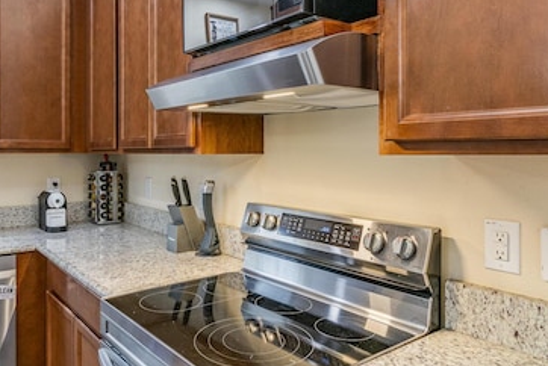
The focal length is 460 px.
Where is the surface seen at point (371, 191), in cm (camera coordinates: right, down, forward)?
(29, 2, 144)

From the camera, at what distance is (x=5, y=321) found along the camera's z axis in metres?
2.08

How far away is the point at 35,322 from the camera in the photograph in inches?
85.6

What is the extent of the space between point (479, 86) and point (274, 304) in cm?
90

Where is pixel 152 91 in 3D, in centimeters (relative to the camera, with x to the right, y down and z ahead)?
(-41, -31, 149)

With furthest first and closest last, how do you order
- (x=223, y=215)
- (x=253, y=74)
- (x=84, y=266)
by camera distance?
1. (x=223, y=215)
2. (x=84, y=266)
3. (x=253, y=74)

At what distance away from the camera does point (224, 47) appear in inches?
54.2

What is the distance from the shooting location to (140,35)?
6.38ft

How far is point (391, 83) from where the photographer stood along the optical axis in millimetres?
984

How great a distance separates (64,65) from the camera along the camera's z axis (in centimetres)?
247

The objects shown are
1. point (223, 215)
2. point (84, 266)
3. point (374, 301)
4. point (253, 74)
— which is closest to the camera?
point (253, 74)

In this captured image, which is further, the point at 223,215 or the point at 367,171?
the point at 223,215

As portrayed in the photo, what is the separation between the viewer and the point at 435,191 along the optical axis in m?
1.29

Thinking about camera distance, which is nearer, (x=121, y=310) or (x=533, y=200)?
(x=533, y=200)

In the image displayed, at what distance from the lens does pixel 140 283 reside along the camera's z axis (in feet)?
5.13

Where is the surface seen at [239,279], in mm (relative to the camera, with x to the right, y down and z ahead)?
(-131, 347, 1673)

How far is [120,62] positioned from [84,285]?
1.11 meters

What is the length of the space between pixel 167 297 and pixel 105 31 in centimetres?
155

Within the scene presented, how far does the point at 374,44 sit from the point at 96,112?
1.88 meters

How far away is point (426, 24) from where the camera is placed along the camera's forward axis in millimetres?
915

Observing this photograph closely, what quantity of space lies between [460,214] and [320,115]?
0.57 m

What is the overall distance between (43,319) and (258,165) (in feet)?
4.44
